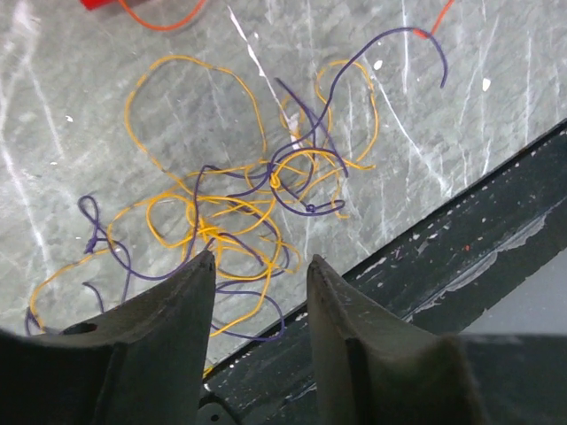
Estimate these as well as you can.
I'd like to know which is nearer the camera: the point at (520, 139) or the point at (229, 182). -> the point at (229, 182)
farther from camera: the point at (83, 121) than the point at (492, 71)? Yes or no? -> no
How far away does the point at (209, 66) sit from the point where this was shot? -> 25.5 centimetres
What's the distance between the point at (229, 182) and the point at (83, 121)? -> 10.2 centimetres
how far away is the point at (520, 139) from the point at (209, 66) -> 28.5 centimetres
